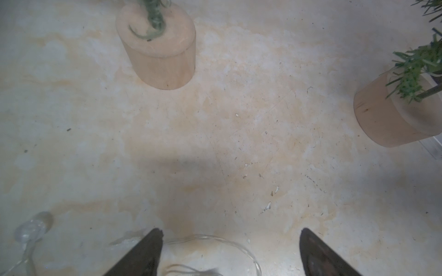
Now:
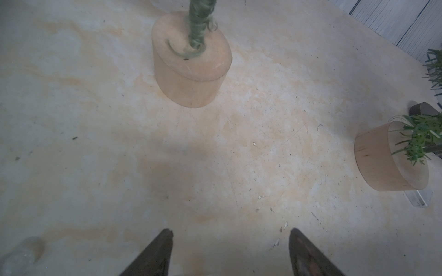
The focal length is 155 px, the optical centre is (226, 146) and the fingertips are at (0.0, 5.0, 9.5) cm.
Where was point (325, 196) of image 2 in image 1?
[321, 158]
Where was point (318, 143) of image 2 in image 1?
[309, 105]
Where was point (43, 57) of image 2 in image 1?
[37, 67]
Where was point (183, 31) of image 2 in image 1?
[144, 15]
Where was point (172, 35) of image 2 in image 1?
[135, 21]
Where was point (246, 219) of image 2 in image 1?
[233, 186]
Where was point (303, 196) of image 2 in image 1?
[295, 160]
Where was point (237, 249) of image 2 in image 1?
[226, 214]
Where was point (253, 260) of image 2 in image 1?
[244, 223]
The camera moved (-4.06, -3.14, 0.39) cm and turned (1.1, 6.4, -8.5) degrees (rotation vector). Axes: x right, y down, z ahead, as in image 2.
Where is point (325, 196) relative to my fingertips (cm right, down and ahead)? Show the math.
Same point in image 1: (321, 158)
Lens distortion: small
Without the rotation = (321, 158) rotated by (-1.1, -6.4, 8.5) degrees = (296, 172)
Parallax in x = 296 - 325 = -29 px
Pixels from centre = 296 - 226 = 70 px
Depth = (focal length · move right - pixels from centre · move ahead) / parallax = (155 · (-4.06) - 70 · 0.39) / (-29) = (-629.3 - 27.3) / (-29) = -656.6 / (-29) = 22.6 cm
Right of the camera ≈ 14.5 cm
Down from the camera ≈ 6.9 cm
From the fingertips = (right, down, depth) - fingertips = (14.5, 6.9, 22.6) - (0.0, 5.0, 9.5) = (14.5, 1.9, 13.1) cm
Between the fingers? no
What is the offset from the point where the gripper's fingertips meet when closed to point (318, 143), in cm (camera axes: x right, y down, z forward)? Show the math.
Same point in image 1: (309, 105)
Lens distortion: small
Without the rotation = (309, 105) rotated by (-1.1, -6.4, 8.5) degrees = (292, 121)
Parallax in x = 292 - 318 = -26 px
Pixels from centre = 292 - 226 = 66 px
Depth = (focal length · move right - pixels from centre · move ahead) / parallax = (155 · (-4.06) - 66 · 0.39) / (-26) = (-629.3 - 25.74) / (-26) = -655.04 / (-26) = 25.2 cm
Right of the camera = (x - centre x) · depth / focal length = (318 - 226) · 25.2 / 155 = 15.0 cm
Down from the camera = (y - centre y) · depth / focal length = (143 - 146) · 25.2 / 155 = -0.5 cm
From the fingertips = (right, down, depth) - fingertips = (15.0, -0.5, 25.2) - (0.0, 5.0, 9.5) = (15.0, -5.5, 15.7) cm
Between the fingers? no
